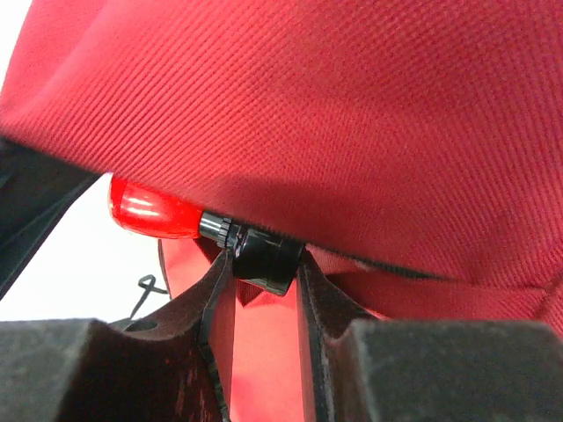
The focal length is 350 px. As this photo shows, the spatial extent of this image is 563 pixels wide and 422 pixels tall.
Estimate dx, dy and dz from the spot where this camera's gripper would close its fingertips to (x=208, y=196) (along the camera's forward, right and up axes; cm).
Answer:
(-4.5, -1.7, 2.5)

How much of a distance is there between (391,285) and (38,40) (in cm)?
13.6

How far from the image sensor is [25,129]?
0.097 metres

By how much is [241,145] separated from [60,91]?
5.7cm

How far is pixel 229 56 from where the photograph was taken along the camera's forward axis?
2.90 inches

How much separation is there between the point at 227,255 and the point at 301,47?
3.41 inches

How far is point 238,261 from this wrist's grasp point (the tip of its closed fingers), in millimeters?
19

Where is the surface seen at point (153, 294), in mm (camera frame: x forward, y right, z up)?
(609, -232, -144)

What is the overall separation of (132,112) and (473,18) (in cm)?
7.9

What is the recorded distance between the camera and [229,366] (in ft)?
0.336

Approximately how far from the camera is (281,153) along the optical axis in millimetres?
86

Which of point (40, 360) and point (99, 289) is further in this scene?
point (99, 289)

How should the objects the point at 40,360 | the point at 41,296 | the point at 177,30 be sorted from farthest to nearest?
the point at 41,296, the point at 177,30, the point at 40,360

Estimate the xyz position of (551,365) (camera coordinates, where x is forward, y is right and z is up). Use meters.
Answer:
(0.031, 0.024, -0.014)

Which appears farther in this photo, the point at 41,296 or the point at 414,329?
the point at 41,296

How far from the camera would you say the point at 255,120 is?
0.082 m

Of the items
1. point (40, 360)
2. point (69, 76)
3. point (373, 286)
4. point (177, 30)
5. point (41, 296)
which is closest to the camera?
point (40, 360)

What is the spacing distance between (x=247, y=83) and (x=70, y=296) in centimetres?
67.7

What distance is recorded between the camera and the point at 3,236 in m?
0.109

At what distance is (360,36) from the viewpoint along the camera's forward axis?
65 millimetres

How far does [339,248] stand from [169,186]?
0.056m

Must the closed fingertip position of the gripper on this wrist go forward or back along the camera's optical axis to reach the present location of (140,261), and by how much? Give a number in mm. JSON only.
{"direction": "forward", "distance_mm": 498}

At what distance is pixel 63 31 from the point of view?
0.102 m

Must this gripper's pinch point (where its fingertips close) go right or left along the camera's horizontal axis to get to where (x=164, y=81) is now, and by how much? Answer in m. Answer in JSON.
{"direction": "left", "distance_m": 0.023}

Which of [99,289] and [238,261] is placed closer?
[238,261]

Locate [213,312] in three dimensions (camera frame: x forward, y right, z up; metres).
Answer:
(0.085, -0.018, -0.024)

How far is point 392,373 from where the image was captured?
31 millimetres
